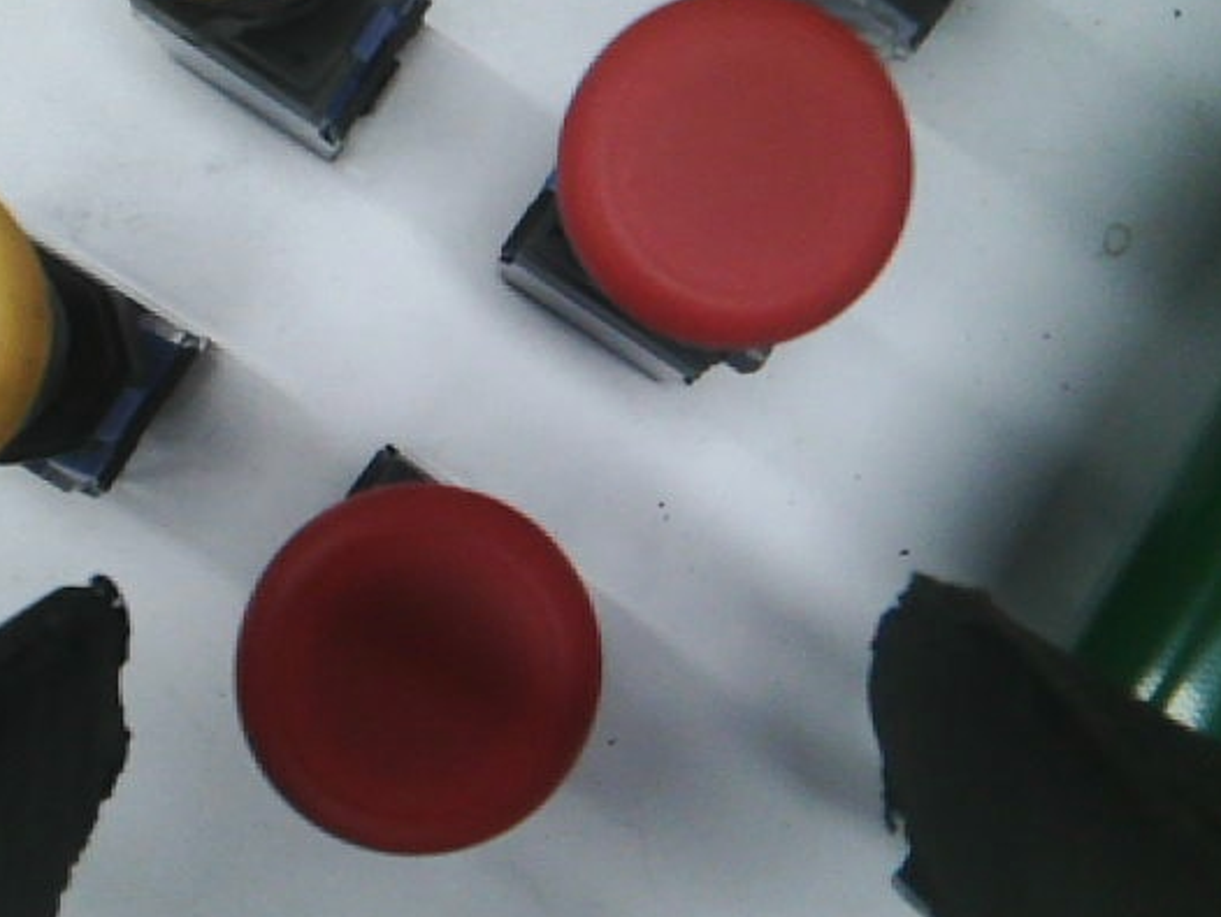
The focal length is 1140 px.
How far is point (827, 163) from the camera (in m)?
0.12
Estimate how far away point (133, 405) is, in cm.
16.3
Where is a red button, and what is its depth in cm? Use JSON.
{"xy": [732, 138], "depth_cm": 12.0}
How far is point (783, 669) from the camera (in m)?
0.19
